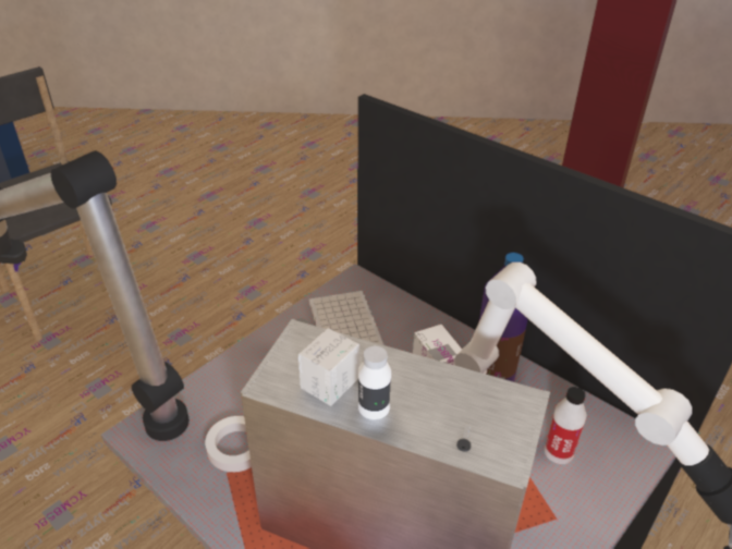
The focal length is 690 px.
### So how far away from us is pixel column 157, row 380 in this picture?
123 cm.

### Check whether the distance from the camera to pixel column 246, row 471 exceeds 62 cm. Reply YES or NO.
YES.

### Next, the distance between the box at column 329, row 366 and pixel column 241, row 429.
49 cm.

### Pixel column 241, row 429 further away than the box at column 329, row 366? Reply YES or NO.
YES.

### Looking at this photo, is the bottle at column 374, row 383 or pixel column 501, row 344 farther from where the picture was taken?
Pixel column 501, row 344.

